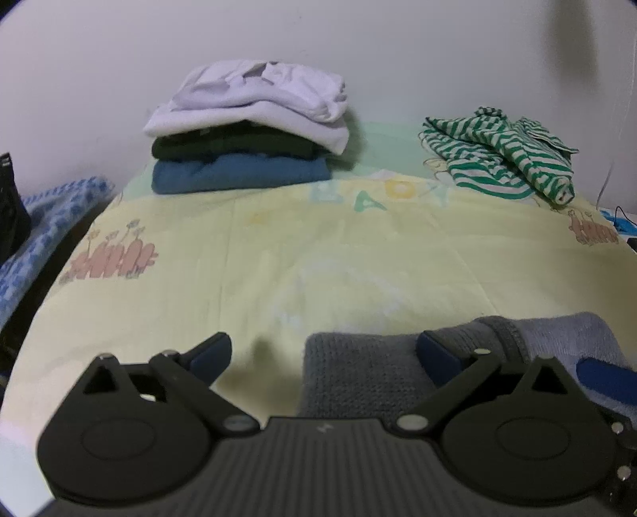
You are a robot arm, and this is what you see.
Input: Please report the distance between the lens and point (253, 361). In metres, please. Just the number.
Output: 0.181
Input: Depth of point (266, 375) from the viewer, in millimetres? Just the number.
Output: 174
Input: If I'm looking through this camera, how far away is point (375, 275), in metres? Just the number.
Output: 0.239
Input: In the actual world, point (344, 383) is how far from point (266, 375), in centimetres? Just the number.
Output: 7.9
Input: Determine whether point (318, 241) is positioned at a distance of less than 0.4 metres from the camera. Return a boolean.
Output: True
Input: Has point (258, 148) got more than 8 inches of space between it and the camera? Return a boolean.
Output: True
